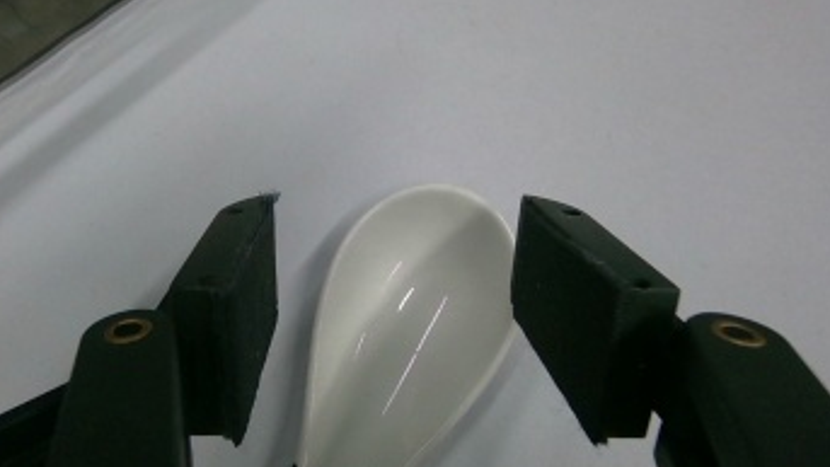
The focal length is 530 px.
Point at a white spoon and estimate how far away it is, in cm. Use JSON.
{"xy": [407, 323], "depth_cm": 11.6}
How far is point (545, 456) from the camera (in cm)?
11.9
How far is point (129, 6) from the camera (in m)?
0.171
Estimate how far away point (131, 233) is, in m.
0.135
